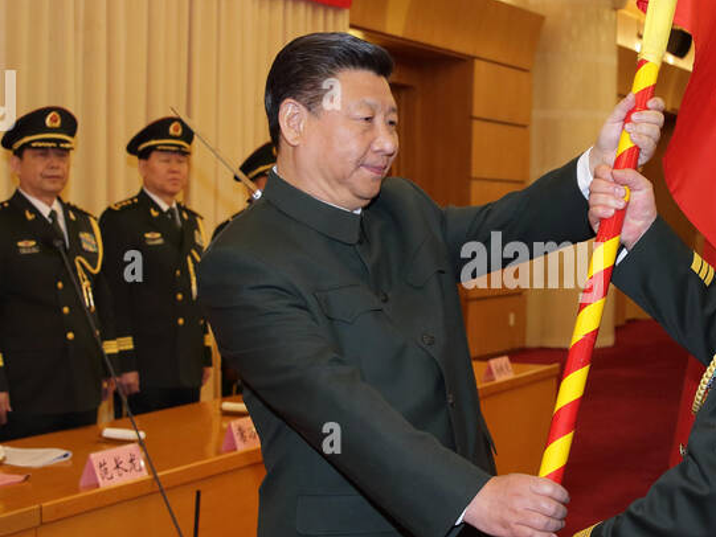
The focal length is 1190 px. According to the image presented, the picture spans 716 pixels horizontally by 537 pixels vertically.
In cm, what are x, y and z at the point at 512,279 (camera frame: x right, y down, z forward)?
(143, 10, 1092)

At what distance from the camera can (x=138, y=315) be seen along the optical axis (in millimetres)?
5108

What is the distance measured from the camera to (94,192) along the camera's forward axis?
5852 mm

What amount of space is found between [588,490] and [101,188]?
2.80 m

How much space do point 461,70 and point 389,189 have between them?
8.43m

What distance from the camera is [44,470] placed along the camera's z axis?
3164mm

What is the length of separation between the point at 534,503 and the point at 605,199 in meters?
0.48

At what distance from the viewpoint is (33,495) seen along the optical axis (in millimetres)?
2870

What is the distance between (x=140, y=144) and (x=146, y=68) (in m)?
0.92

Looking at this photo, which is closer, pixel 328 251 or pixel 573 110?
pixel 328 251

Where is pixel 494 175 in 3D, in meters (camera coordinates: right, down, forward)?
(1.22, -0.83, 10.58)

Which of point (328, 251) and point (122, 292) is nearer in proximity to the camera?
point (328, 251)

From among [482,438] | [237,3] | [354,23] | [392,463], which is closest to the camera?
[392,463]

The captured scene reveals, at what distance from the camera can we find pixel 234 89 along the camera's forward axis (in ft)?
22.0

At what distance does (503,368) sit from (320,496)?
3.51 m

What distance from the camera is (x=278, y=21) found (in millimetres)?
6868

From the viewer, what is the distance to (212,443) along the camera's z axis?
3.59 meters

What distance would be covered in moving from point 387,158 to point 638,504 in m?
0.68

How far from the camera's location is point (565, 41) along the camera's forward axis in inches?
446

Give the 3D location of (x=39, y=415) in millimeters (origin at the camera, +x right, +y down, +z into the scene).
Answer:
(-1161, 550, 4579)

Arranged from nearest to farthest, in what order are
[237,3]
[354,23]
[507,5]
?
[237,3] → [354,23] → [507,5]

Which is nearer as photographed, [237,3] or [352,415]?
[352,415]

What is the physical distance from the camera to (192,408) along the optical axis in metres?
4.36
